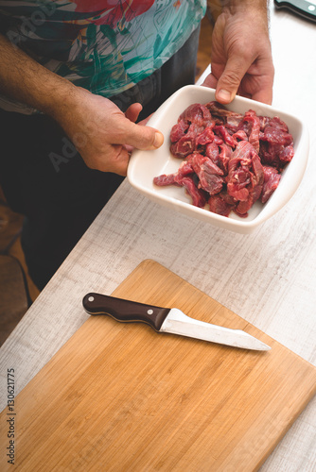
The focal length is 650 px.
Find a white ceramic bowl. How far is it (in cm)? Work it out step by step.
Pixel: (171, 164)
Edge pixels: (131, 155), (304, 170)
Size in the image = √((304 − 131)² + (170 − 155)²) = 174 px
Physical size ≈ 22.0 cm
Depth = focal length × physical size / size in the image = 650 × 22.0 / 174 = 82.2 cm
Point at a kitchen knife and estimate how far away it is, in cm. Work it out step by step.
Pixel: (169, 322)
Edge pixels: (84, 299), (270, 348)
Size in the image = √((270 − 84)² + (348 − 299)²) = 192 px
Physical size ≈ 22.7 cm
Depth = focal length × physical size / size in the image = 650 × 22.7 / 192 = 76.8 cm
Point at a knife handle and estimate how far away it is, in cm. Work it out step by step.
Pixel: (125, 310)
Edge pixels: (82, 300), (166, 317)
Size in the image = √((166 − 82)² + (317 − 300)²) = 86 px
Physical size ≈ 10.1 cm
Depth = focal length × physical size / size in the image = 650 × 10.1 / 86 = 76.3 cm
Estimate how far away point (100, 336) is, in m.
0.784
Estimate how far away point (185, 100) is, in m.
0.875
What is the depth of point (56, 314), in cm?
82.2
